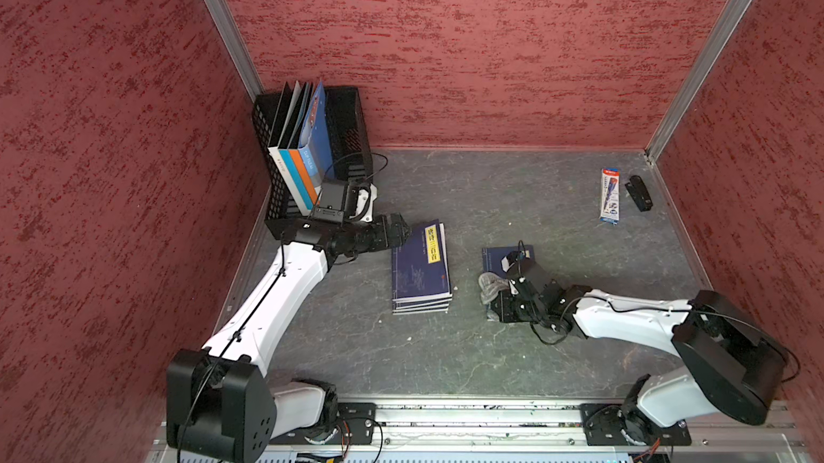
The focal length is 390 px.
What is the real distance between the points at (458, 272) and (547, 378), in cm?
30.6
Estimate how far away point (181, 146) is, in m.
0.805
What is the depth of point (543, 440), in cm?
74.8
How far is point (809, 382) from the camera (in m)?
0.727
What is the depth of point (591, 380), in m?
0.815
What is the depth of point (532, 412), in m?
0.776
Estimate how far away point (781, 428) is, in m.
0.770
